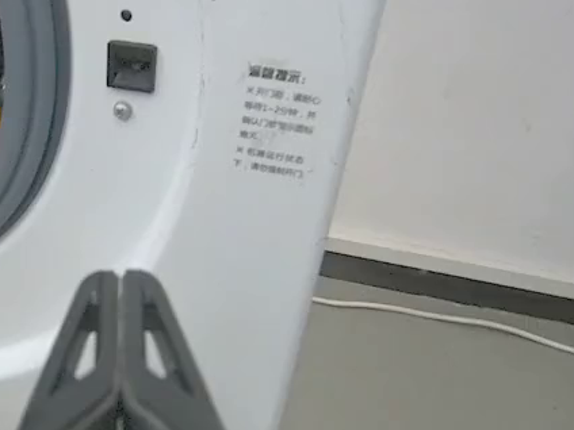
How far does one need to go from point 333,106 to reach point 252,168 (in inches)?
1.67

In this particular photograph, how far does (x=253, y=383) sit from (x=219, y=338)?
0.111ft

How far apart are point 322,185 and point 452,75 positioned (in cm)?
57.2

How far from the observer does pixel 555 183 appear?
87.2 cm

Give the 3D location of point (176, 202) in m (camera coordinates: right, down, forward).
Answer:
(-0.051, -0.006, 0.313)

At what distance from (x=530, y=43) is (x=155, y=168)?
590mm

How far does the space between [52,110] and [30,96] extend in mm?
12

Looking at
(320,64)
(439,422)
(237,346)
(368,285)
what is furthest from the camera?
(368,285)

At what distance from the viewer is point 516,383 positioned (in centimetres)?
86.7

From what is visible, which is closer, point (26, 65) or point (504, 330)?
point (26, 65)

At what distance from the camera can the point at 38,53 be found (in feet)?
0.971

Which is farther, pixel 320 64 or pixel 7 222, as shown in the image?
pixel 7 222

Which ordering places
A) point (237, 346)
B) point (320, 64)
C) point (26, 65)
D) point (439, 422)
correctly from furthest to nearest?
point (439, 422) > point (237, 346) > point (26, 65) > point (320, 64)

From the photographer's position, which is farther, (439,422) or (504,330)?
(504,330)

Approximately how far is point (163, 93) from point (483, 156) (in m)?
0.631

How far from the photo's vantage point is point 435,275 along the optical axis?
37.48 inches

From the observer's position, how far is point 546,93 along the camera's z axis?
2.697ft

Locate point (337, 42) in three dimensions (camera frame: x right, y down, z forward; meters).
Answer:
(0.017, -0.064, 0.265)

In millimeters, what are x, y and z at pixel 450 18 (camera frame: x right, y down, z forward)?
(168, -211, 794)

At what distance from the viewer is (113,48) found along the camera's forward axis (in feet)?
0.961

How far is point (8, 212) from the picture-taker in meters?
0.347

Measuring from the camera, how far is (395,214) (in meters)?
0.923

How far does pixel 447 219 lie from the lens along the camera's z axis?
91.7cm
